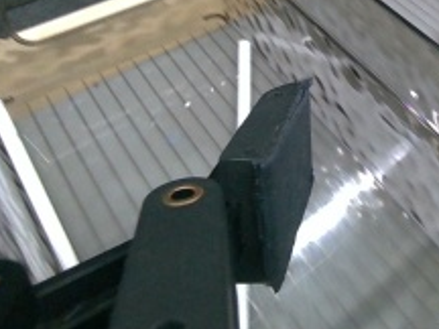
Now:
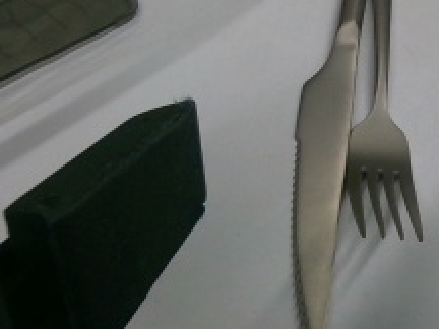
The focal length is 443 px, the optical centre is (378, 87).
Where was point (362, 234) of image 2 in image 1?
out of view
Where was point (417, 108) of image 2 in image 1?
out of view
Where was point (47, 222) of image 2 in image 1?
on the gripper
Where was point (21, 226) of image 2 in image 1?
on the gripper
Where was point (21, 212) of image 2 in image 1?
on the gripper
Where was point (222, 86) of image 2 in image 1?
out of view
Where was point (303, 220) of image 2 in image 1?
out of view
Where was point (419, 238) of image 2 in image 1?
out of view
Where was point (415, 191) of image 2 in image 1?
out of view
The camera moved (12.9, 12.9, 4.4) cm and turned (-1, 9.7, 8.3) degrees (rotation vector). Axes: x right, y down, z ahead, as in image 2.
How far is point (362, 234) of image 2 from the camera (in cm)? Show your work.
Match in image 1: out of view, so can't triangulate
Depth by eye ≈ 14.5 cm
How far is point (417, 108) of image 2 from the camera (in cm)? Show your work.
Match in image 1: out of view, so can't triangulate
Depth by eye ≈ 18.5 cm
